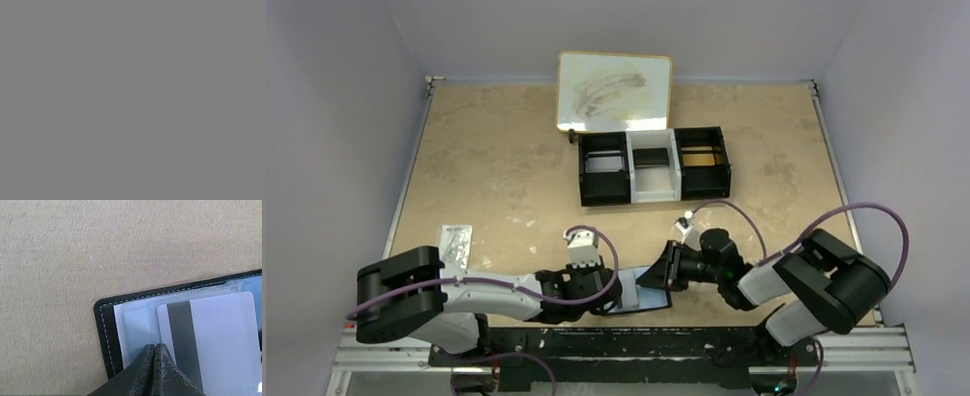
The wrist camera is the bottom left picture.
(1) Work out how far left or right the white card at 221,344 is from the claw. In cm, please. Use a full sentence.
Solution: Centering the tool tip on the white card at 221,344 calls for a sideways translation of 4.0 centimeters to the right.
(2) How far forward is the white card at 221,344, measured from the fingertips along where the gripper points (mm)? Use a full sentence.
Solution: Looking down the gripper's axis, the fingertips are behind the white card at 221,344 by 11 millimeters.
